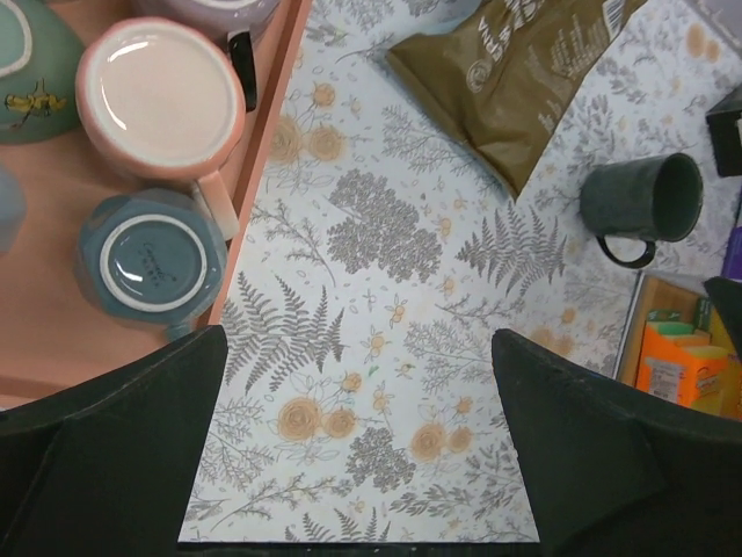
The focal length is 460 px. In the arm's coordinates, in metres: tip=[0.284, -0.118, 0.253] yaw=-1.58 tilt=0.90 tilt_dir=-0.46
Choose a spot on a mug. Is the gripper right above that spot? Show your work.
Mug: pixel (647, 200)
Going straight down, the gripper lands at: (226, 283)
Offset right in the picture ≈ 0.392 m
Offset up in the picture ≈ 0.073 m
Picture right, in the arm's axes = (cos(yaw), sin(yaw)) = (cos(-1.58), sin(-1.58)) = (-0.009, -1.000)
Picture up, in the arm's axes = (-sin(yaw), cos(yaw)) = (1.000, -0.009)
Move = offset right × picture right + offset up × picture up = 0.392 × (-0.009, -1.000) + 0.073 × (1.000, -0.009) = (0.069, -0.393) m
Target = tip + move = (0.284, -0.118) + (0.069, -0.393) = (0.353, -0.511) m
Distance to move = √(0.069² + (-0.393)²) = 0.399 m
Lined up (within 0.02 m)? 0.399 ≥ 0.02, so no
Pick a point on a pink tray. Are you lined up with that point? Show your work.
Pink tray: pixel (58, 342)
Going straight down, the gripper lands at: (226, 283)
Offset right in the picture ≈ -0.108 m
Offset up in the picture ≈ -0.037 m
Picture right, in the arm's axes = (cos(yaw), sin(yaw)) = (cos(-1.58), sin(-1.58)) = (-0.009, -1.000)
Picture up, in the arm's axes = (-sin(yaw), cos(yaw)) = (1.000, -0.009)
Move = offset right × picture right + offset up × picture up = -0.108 × (-0.009, -1.000) + (-0.037) × (1.000, -0.009) = (-0.036, 0.108) m
Target = tip + move = (0.284, -0.118) + (-0.036, 0.108) = (0.248, -0.010) m
Distance to move = √((-0.036)² + 0.108²) = 0.114 m
Lined up (within 0.02 m)? 0.114 ≥ 0.02, so no
